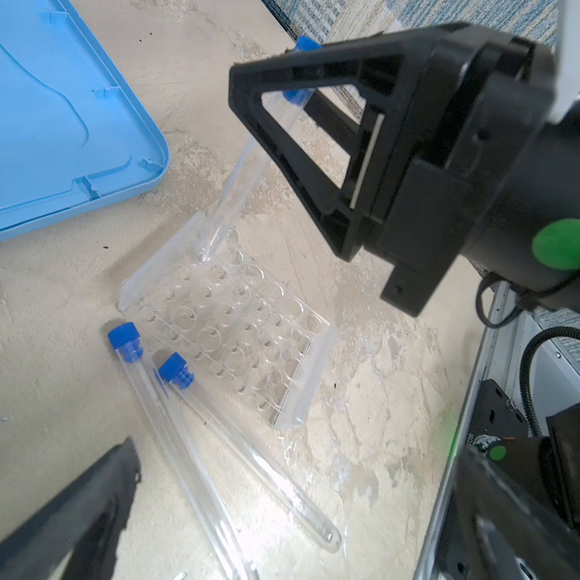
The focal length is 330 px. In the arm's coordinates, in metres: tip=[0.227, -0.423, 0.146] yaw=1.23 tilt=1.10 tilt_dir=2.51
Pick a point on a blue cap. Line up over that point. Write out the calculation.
Blue cap: at (125, 337)
Where the gripper would land: (183, 484)
Gap right in the picture ≈ -0.050 m
Gap up in the picture ≈ 0.071 m
Picture right, in the arm's axes = (cos(yaw), sin(yaw)) = (cos(1.23), sin(1.23)) = (0.334, 0.942)
Picture up, in the arm's axes = (-sin(yaw), cos(yaw)) = (-0.942, 0.334)
Move = gap right × picture right + gap up × picture up = -0.050 × (0.334, 0.942) + 0.071 × (-0.942, 0.334) = (-0.084, -0.023) m
Target = tip + move = (0.227, -0.423) + (-0.084, -0.023) = (0.143, -0.446) m
Length of the move = √((-0.084)² + (-0.023)²) = 0.087 m
Lined up before moving (within 0.02 m)? 0.087 ≥ 0.02, so no
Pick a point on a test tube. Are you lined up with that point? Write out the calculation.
Test tube: at (264, 466)
Where the gripper would land: (183, 484)
Gap right in the picture ≈ 0.051 m
Gap up in the picture ≈ 0.011 m
Picture right, in the arm's axes = (cos(yaw), sin(yaw)) = (cos(1.23), sin(1.23)) = (0.334, 0.942)
Picture up, in the arm's axes = (-sin(yaw), cos(yaw)) = (-0.942, 0.334)
Move = gap right × picture right + gap up × picture up = 0.051 × (0.334, 0.942) + 0.011 × (-0.942, 0.334) = (0.007, 0.052) m
Target = tip + move = (0.227, -0.423) + (0.007, 0.052) = (0.234, -0.371) m
Length of the move = √(0.007² + 0.052²) = 0.052 m
Lined up (within 0.02 m)? 0.052 ≥ 0.02, so no
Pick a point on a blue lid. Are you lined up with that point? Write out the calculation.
Blue lid: at (6, 134)
Where the gripper would land: (183, 484)
Gap right in the picture ≈ -0.150 m
Gap up in the picture ≈ 0.183 m
Picture right, in the arm's axes = (cos(yaw), sin(yaw)) = (cos(1.23), sin(1.23)) = (0.334, 0.942)
Picture up, in the arm's axes = (-sin(yaw), cos(yaw)) = (-0.942, 0.334)
Move = gap right × picture right + gap up × picture up = -0.150 × (0.334, 0.942) + 0.183 × (-0.942, 0.334) = (-0.222, -0.080) m
Target = tip + move = (0.227, -0.423) + (-0.222, -0.080) = (0.005, -0.503) m
Length of the move = √((-0.222)² + (-0.080)²) = 0.236 m
Lined up (within 0.02 m)? 0.236 ≥ 0.02, so no
